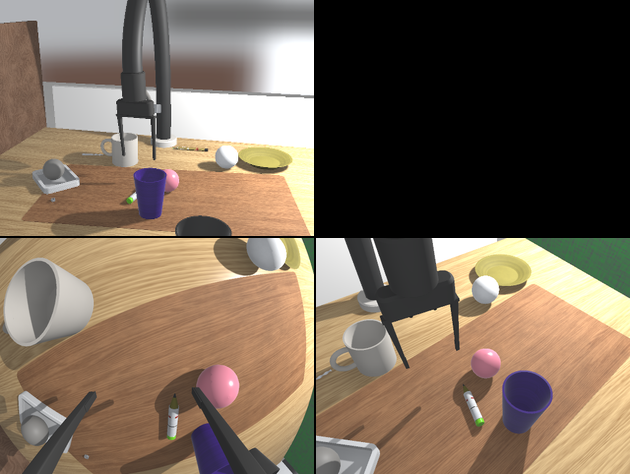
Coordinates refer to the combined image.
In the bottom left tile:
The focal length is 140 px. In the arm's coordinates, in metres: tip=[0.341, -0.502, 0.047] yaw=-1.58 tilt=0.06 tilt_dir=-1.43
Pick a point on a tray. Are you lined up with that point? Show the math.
Tray: at (44, 409)
Where the gripper would land: (142, 369)
Offset right in the image ≈ -0.175 m
Offset up in the image ≈ -0.060 m
Image right, in the arm's axes = (cos(yaw), sin(yaw)) = (cos(-1.58), sin(-1.58)) = (-0.009, -1.000)
Image up, in the arm's axes = (-sin(yaw), cos(yaw)) = (1.000, -0.009)
Move = offset right × image right + offset up × image up = -0.175 × (-0.009, -1.000) + (-0.060) × (1.000, -0.009) = (-0.058, 0.176) m
New position = tip + move = (0.341, -0.502) + (-0.058, 0.176) = (0.283, -0.326) m
Distance to move = √((-0.058)² + 0.176²) = 0.185 m
Lined up (within 0.02 m)? 0.185 ≥ 0.02, so no
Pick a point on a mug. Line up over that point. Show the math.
Mug: at (40, 302)
Where the gripper would land: (142, 369)
Offset right in the image ≈ -0.131 m
Offset up in the image ≈ 0.103 m
Image right, in the arm's axes = (cos(yaw), sin(yaw)) = (cos(-1.58), sin(-1.58)) = (-0.009, -1.000)
Image up, in the arm's axes = (-sin(yaw), cos(yaw)) = (1.000, -0.009)
Move = offset right × image right + offset up × image up = -0.131 × (-0.009, -1.000) + 0.103 × (1.000, -0.009) = (0.104, 0.130) m
New position = tip + move = (0.341, -0.502) + (0.104, 0.130) = (0.445, -0.372) m
Distance to move = √(0.104² + 0.130²) = 0.166 m
Lined up before moving (within 0.02 m)? 0.166 ≥ 0.02, so no
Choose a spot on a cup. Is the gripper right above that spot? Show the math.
Cup: at (209, 452)
Where the gripper would land: (142, 369)
Offset right in the image ≈ 0.081 m
Offset up in the image ≈ -0.110 m
Image right, in the arm's axes = (cos(yaw), sin(yaw)) = (cos(-1.58), sin(-1.58)) = (-0.009, -1.000)
Image up, in the arm's axes = (-sin(yaw), cos(yaw)) = (1.000, -0.009)
Move = offset right × image right + offset up × image up = 0.081 × (-0.009, -1.000) + (-0.110) × (1.000, -0.009) = (-0.111, -0.080) m
New position = tip + move = (0.341, -0.502) + (-0.111, -0.080) = (0.230, -0.582) m
Distance to move = √((-0.111)² + (-0.080)²) = 0.137 m
Lined up (within 0.02 m)? 0.137 ≥ 0.02, so no
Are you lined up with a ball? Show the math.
Ball: at (219, 385)
Where the gripper would land: (142, 369)
Offset right in the image ≈ 0.082 m
Offset up in the image ≈ -0.008 m
Image right, in the arm's axes = (cos(yaw), sin(yaw)) = (cos(-1.58), sin(-1.58)) = (-0.009, -1.000)
Image up, in the arm's axes = (-sin(yaw), cos(yaw)) = (1.000, -0.009)
Move = offset right × image right + offset up × image up = 0.082 × (-0.009, -1.000) + (-0.008) × (1.000, -0.009) = (-0.009, -0.082) m
New position = tip + move = (0.341, -0.502) + (-0.009, -0.082) = (0.332, -0.584) m
Distance to move = √((-0.009)² + (-0.082)²) = 0.082 m
Lined up (within 0.02 m)? 0.082 ≥ 0.02, so no
